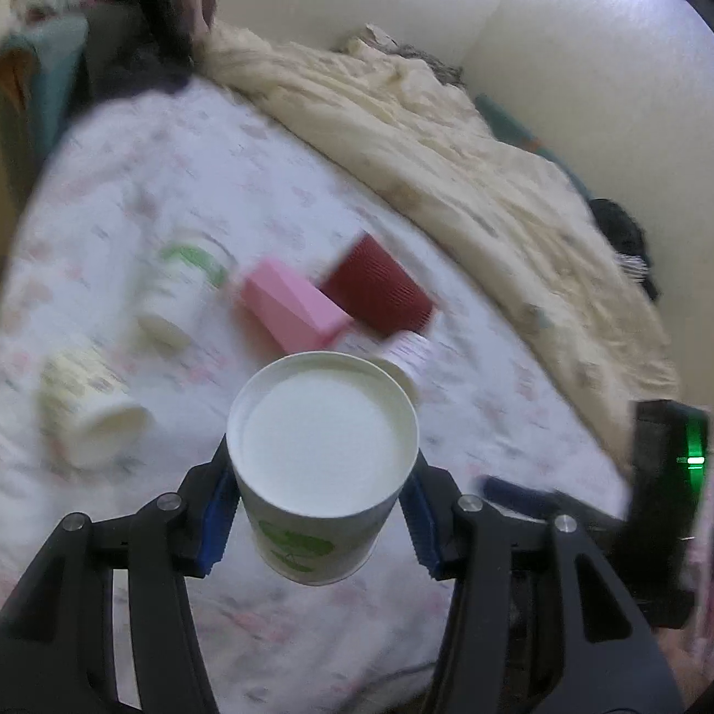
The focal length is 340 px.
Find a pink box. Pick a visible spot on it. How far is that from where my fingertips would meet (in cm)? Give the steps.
Where the fingertips would meet: pixel (318, 441), depth ≈ 13.1 cm
Pink box: pixel (296, 313), depth ≈ 27.7 cm
Ahead = object depth - fingertip depth = 27.7 - 13.1 = 14.6 cm
Right of the fingertips ≈ -1.8 cm
Down from the fingertips ≈ -6.7 cm
Distance = √(ahead² + right² + down²) = √(14.6² + (-1.8)² + (-6.7)²) = 16.2 cm
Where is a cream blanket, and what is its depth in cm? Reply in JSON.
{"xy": [495, 204], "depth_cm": 57.5}
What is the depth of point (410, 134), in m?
0.636
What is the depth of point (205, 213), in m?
0.359
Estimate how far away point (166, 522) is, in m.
0.069
